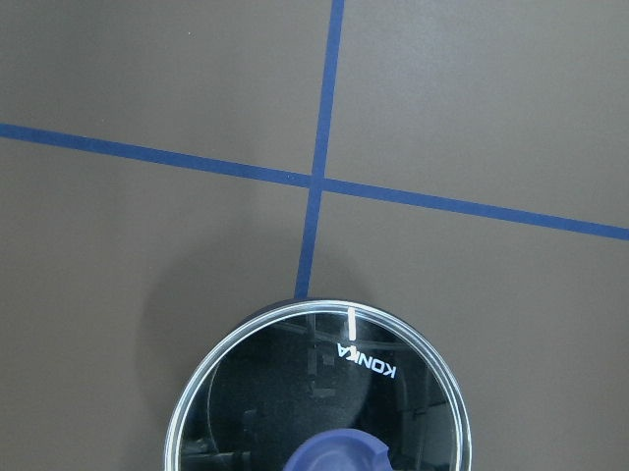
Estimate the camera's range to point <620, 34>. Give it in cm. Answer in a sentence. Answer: The depth is 39.5 centimetres.
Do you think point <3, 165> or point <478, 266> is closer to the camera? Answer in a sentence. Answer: Point <3, 165> is closest.
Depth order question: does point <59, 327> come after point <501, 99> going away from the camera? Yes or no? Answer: no
